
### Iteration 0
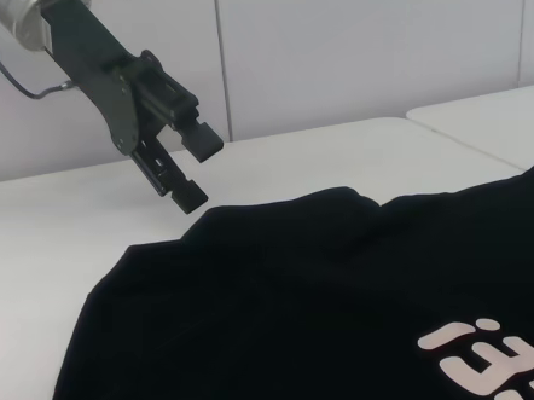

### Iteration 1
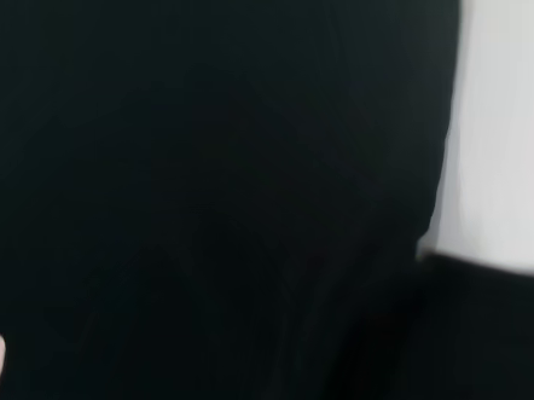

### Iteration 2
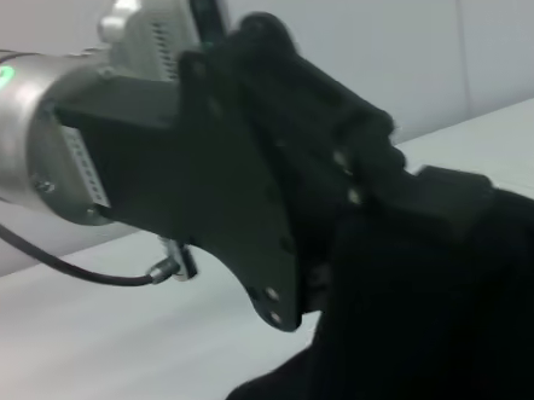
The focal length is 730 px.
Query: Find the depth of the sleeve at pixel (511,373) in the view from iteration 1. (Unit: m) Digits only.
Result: 0.227
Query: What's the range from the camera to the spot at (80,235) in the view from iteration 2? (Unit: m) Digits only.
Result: 0.760
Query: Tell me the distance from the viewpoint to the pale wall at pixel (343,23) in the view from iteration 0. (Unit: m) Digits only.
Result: 0.836
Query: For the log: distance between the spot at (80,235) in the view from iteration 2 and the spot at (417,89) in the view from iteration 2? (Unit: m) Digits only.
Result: 0.436
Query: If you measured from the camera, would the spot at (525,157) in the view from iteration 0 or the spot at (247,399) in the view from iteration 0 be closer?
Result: spot at (247,399) in the view from iteration 0
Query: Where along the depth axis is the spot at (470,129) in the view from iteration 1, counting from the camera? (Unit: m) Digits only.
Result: 0.274
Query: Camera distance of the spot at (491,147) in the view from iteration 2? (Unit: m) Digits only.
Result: 0.790
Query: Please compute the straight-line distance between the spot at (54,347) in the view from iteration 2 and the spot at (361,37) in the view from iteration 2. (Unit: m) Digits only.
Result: 0.506
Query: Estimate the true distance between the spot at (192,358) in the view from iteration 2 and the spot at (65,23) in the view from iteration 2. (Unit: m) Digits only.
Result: 0.391
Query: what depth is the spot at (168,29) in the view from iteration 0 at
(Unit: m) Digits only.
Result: 0.775
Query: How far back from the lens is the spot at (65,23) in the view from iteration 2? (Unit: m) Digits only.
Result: 0.716
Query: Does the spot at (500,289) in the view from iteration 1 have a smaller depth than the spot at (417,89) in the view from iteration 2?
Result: yes
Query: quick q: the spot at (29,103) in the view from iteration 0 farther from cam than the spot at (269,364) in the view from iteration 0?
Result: yes
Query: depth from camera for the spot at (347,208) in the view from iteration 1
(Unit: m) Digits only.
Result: 0.276
